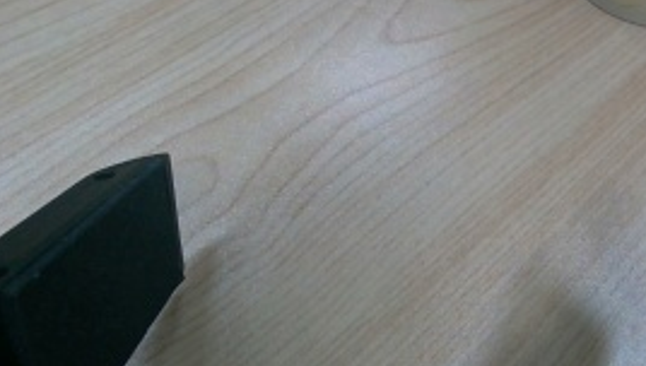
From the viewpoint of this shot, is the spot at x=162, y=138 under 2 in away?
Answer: nope
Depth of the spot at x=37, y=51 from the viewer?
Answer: about 5.0 in
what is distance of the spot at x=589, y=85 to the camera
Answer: about 5.1 in
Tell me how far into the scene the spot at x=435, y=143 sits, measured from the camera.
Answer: about 4.7 in
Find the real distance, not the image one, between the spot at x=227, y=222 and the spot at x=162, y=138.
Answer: about 1.0 in
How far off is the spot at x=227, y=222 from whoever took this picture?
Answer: about 4.3 in
